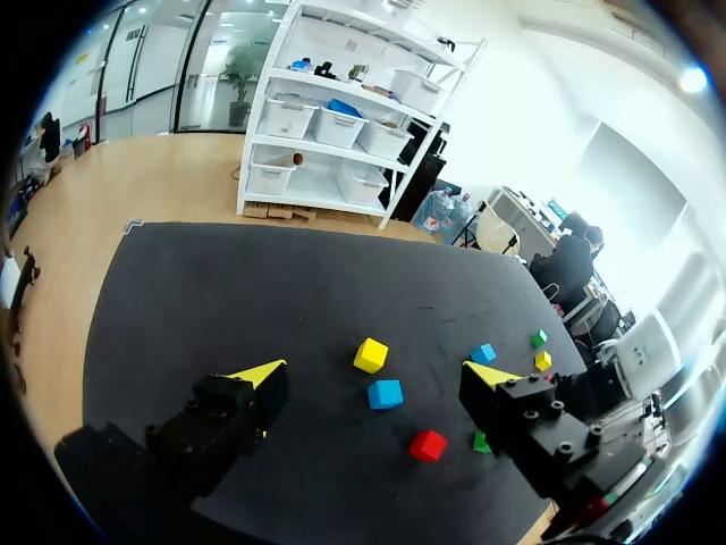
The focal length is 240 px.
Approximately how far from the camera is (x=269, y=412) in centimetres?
8.1

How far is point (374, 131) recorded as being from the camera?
128.8cm

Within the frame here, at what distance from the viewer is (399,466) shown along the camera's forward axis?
0.712 ft

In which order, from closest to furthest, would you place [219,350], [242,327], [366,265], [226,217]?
[219,350]
[242,327]
[366,265]
[226,217]

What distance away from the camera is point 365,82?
1175 mm

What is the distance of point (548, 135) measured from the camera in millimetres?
2166

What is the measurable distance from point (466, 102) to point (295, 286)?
105.18 inches

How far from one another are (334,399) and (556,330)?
29.37 inches

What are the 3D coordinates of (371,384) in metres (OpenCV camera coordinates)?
(-0.003, 0.135, 0.282)

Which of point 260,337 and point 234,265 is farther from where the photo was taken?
point 234,265

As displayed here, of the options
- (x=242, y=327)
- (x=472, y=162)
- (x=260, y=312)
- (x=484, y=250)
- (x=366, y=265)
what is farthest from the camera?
(x=472, y=162)

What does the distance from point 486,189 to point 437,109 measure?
1.76 metres

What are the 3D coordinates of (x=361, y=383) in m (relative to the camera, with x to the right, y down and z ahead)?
(-0.016, 0.132, 0.278)

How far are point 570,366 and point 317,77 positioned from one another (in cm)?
170.5

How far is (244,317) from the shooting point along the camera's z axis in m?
0.27

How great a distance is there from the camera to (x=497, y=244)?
1532 millimetres

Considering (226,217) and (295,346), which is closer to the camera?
(295,346)

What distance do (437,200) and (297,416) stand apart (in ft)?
6.79

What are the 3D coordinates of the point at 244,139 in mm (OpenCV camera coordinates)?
(-1519, -1627, 2158)

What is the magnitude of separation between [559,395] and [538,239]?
9.065 ft

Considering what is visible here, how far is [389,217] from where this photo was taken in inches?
73.91

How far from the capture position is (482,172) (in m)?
2.56
